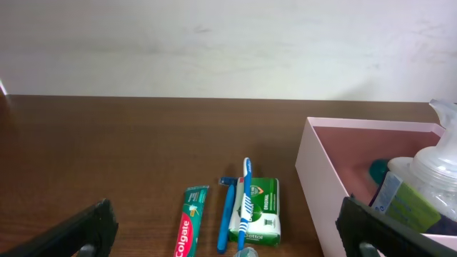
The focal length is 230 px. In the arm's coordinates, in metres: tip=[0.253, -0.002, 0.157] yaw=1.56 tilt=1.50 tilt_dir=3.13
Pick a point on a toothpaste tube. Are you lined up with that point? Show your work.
Toothpaste tube: pixel (187, 230)
Going straight down, the gripper lands: below the image
Error right in the image ~ -0.039 m
Error up in the image ~ 0.099 m
Image right, in the arm's axes = (cos(yaw), sin(yaw)) = (cos(1.56), sin(1.56)) = (0.011, 1.000)
Image up, in the arm's axes = (-sin(yaw), cos(yaw)) = (-1.000, 0.011)
Move = error right * image right + error up * image up = -0.039 * (0.011, 1.000) + 0.099 * (-1.000, 0.011) = (-0.099, -0.038) m
Goal = tip + move = (0.253, -0.002) + (-0.099, -0.038) = (0.154, -0.040) m
Length of the move = sqrt((-0.099)**2 + (-0.038)**2) = 0.106 m
Lined up (within 0.02 m)? 0.106 >= 0.02, so no
